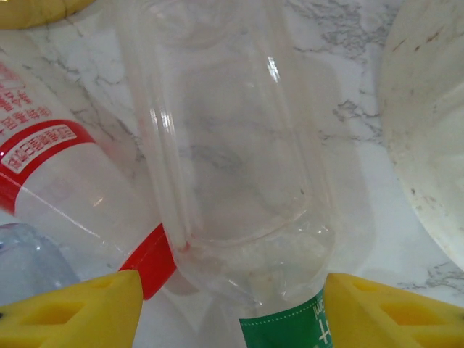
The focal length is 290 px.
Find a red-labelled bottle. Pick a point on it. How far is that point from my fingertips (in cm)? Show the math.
Where the fingertips would meet: at (233, 286), depth ~ 9.3 cm
Red-labelled bottle: at (59, 167), depth ~ 10.4 cm
Forward = object depth - fingertip depth = 10.4 - 9.3 = 1.1 cm
Right of the fingertips ~ -6.4 cm
Down from the fingertips ~ -3.9 cm
Straight-line distance = sqrt(forward**2 + right**2 + down**2) = sqrt(1.1**2 + (-6.4)**2 + (-3.9)**2) = 7.6 cm
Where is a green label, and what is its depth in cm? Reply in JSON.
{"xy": [286, 326], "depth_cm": 11.6}
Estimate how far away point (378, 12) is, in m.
0.151
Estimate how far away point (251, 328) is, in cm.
11.7
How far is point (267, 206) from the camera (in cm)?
13.9
